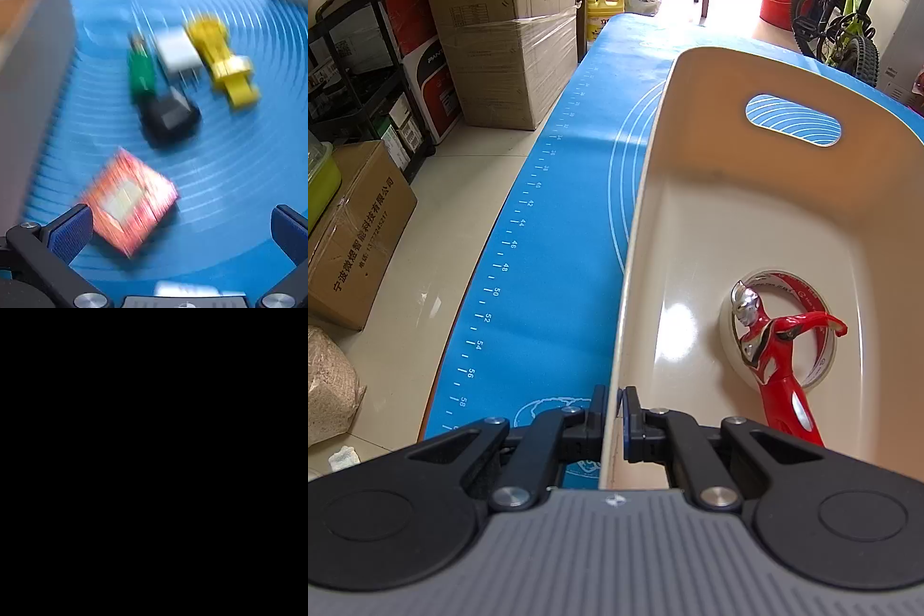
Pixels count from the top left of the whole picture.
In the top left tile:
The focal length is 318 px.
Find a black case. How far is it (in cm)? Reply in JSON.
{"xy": [169, 116], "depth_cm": 27.2}
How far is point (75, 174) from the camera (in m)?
0.265
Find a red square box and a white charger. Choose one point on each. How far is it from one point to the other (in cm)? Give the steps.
Red square box: pixel (131, 199), depth ≈ 21.9 cm
White charger: pixel (178, 52), depth ≈ 31.0 cm
Offset in the image plane ≈ 13.2 cm
Depth offset = 31.0 - 21.9 = 9.1 cm
Total distance = √(offset in the image plane² + depth offset²) = √(13.2² + 9.1²) = 16.0 cm
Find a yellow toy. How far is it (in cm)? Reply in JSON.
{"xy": [225, 60], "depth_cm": 30.6}
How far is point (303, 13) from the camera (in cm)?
38.2
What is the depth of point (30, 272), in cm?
6.9
